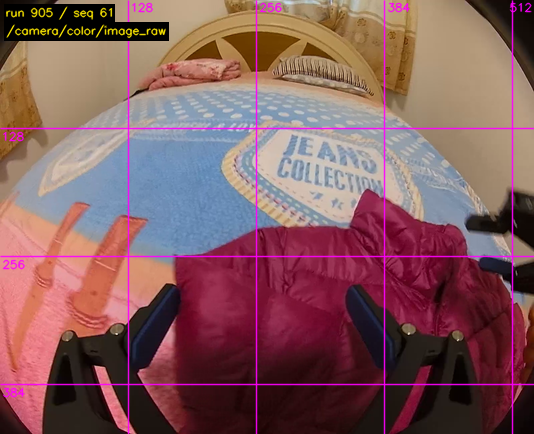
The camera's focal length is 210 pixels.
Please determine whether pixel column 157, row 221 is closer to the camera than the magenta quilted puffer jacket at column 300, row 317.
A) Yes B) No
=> B) No
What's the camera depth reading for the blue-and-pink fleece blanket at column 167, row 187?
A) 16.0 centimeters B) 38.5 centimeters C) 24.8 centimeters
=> C) 24.8 centimeters
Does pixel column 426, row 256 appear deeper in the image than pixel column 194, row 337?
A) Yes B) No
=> A) Yes
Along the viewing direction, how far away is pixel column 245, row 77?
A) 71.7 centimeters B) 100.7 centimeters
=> B) 100.7 centimeters
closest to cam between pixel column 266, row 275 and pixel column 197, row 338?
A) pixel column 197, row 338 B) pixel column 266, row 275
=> A) pixel column 197, row 338
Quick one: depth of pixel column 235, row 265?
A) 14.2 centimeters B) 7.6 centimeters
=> A) 14.2 centimeters
